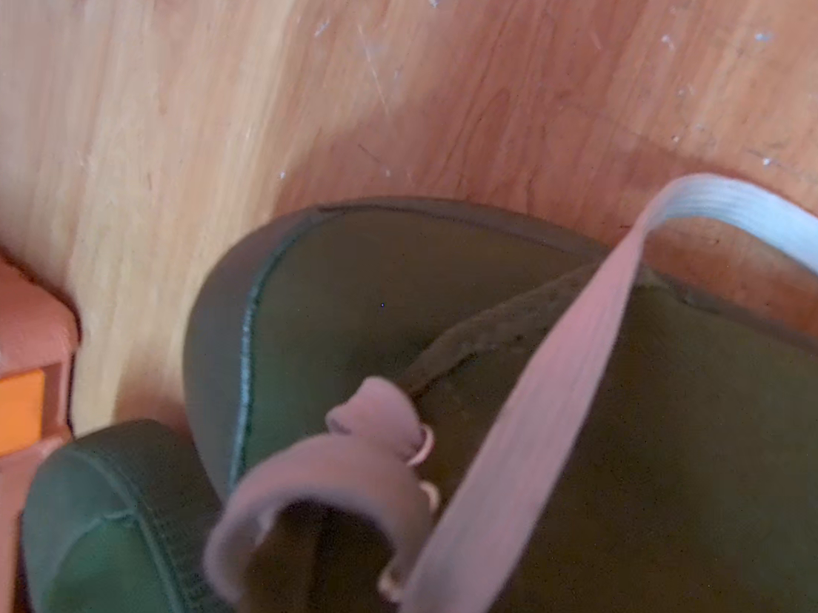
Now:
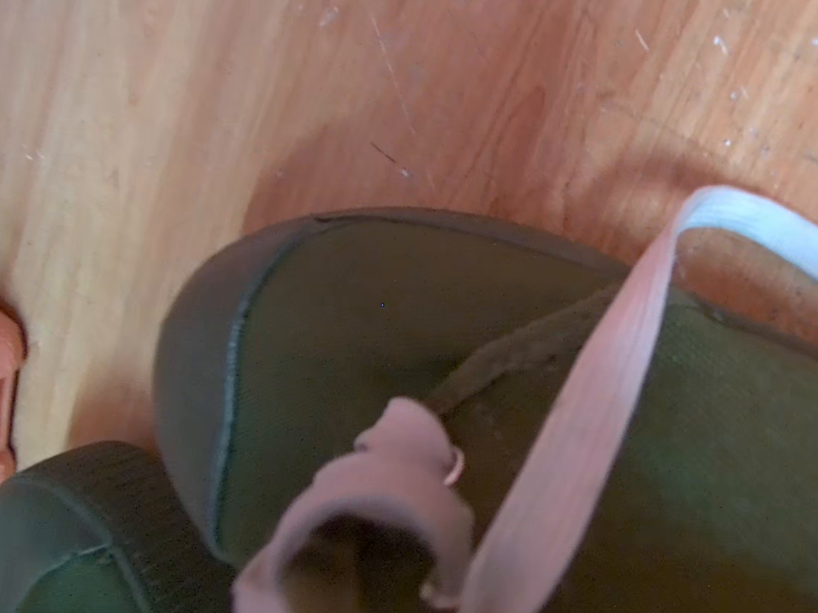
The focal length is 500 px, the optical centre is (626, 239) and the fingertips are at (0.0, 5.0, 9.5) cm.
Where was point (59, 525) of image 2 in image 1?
[93, 492]
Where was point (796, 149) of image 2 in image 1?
[741, 144]
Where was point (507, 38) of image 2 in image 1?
[476, 43]
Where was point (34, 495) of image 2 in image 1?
[74, 464]
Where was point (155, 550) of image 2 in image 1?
[175, 518]
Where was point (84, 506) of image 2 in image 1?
[114, 476]
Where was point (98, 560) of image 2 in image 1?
[124, 524]
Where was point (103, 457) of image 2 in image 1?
[135, 433]
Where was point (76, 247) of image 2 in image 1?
[119, 244]
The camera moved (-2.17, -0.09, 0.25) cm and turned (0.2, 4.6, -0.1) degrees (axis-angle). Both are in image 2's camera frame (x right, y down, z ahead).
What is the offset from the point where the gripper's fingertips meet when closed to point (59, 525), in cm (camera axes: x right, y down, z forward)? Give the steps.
Match in image 1: (93, 492)
Lens distortion: small
Without the rotation = (93, 492) rotated by (-0.2, -4.6, 0.1) degrees = (-3, 518)
Disparity in x = -3 − 59 = -62 px
Pixels from centre = -3 − 626 = -629 px
Depth = (focal length × move right − pixels from centre × move ahead) / disparity = (500 × (-2.17) − (-629) × 0.25) / (-62) = (-1085 − (-157.25)) / (-62) = -927.75 / (-62) = 15.0 cm
Right of the camera ≈ -17.1 cm
Down from the camera ≈ 8.1 cm
From the fingertips = (right, down, depth) − fingertips = (-17.1, 8.1, 15.0) − (0.0, 5.0, 9.5) = (-17.1, 3.1, 5.5) cm
Would the fingertips close on that exact spot? no
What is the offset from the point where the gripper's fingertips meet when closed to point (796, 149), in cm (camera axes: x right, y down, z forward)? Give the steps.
Match in image 1: (741, 144)
Lens distortion: small
Without the rotation = (741, 144) rotated by (-0.2, -4.6, 0.1) degrees = (700, 147)
Disparity in x = 700 − 796 = -96 px
Pixels from centre = 700 − 626 = 74 px
Depth = (focal length × move right − pixels from centre × move ahead) / disparity = (500 × (-2.17) − 74 × 0.25) / (-96) = (-1085 − 18.5) / (-96) = -1103.5 / (-96) = 11.5 cm
Right of the camera ≈ 3.9 cm
Down from the camera ≈ -1.9 cm
From the fingertips = (right, down, depth) − fingertips = (3.9, -1.9, 11.5) − (0.0, 5.0, 9.5) = (3.9, -6.9, 2.0) cm
Would the fingertips close on that exact spot? no
